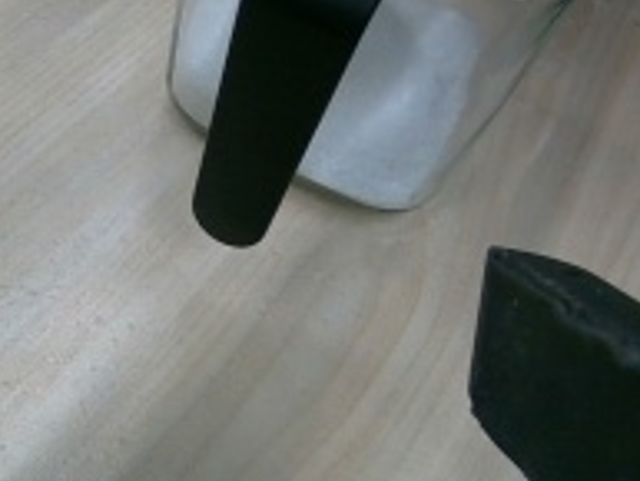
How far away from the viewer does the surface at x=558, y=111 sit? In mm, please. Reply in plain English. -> Approximately 218mm.
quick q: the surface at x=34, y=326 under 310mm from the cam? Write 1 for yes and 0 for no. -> 1
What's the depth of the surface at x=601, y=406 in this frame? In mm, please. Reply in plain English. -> Close to 82mm.
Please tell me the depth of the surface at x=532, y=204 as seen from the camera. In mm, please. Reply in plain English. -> It's 194mm away.
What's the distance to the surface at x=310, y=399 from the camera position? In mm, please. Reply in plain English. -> 146mm.
